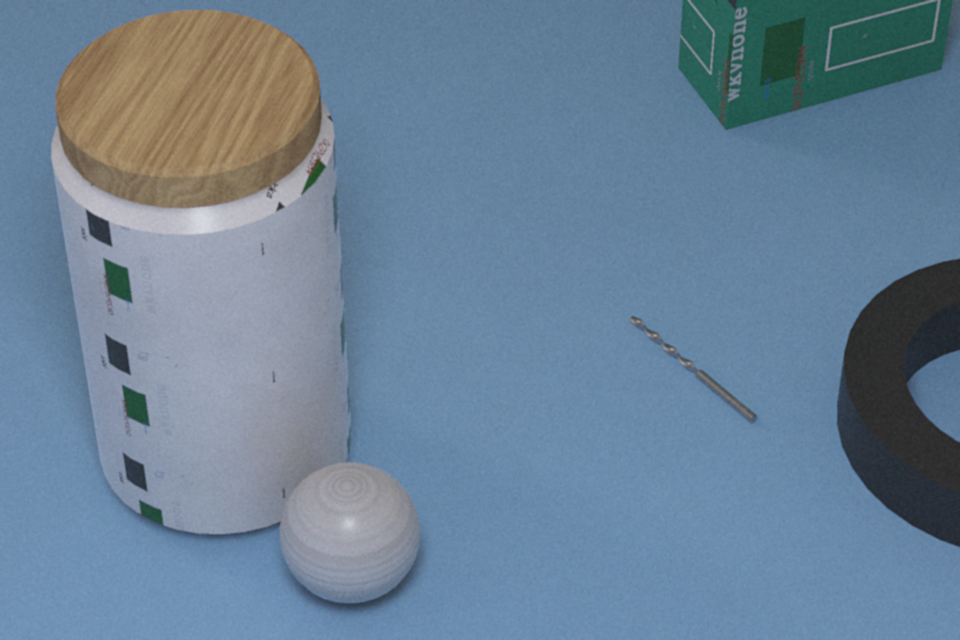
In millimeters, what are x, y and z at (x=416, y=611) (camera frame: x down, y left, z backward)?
(90, 20, -760)

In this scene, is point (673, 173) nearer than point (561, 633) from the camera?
No

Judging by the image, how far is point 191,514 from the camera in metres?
0.769

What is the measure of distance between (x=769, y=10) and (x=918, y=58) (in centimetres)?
8.0

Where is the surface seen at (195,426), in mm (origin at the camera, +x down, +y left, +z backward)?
(32, 85, -741)

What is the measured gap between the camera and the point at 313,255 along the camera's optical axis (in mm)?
718

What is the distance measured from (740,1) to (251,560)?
0.895 feet

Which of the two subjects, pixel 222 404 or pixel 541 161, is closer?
pixel 222 404

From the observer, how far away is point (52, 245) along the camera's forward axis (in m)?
0.880

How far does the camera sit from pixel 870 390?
794 millimetres

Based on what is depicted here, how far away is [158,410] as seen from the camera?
2.425 feet

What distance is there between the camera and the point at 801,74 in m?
0.920

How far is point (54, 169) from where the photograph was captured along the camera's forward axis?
70.7 cm

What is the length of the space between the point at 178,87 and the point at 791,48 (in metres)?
0.290

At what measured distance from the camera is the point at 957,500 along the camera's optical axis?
2.510 ft

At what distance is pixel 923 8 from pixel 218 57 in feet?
1.060

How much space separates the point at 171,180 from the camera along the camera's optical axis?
26.67 inches

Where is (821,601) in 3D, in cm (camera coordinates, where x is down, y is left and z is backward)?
(8.7, -10.5, -76.3)

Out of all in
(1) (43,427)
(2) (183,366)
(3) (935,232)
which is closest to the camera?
(2) (183,366)

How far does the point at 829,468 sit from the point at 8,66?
0.362 metres

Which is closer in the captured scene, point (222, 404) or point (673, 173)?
point (222, 404)

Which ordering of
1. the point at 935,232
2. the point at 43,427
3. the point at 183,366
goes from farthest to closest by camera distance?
1. the point at 935,232
2. the point at 43,427
3. the point at 183,366

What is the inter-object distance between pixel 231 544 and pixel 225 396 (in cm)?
6.7
